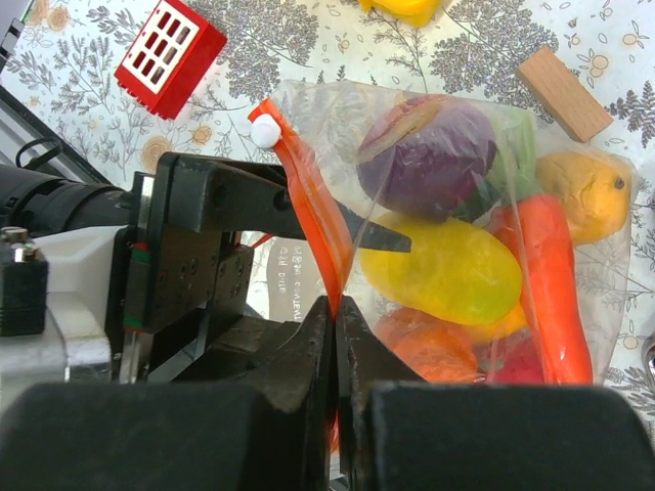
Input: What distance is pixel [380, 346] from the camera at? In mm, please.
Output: Approximately 98 mm.
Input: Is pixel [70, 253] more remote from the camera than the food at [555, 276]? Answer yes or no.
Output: No.
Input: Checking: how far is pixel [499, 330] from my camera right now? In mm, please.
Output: Approximately 235 mm.
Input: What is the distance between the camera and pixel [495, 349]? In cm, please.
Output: Approximately 23.8 cm.
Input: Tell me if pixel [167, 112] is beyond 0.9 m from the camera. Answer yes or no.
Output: No.
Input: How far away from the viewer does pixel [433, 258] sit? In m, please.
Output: Approximately 0.233 m.
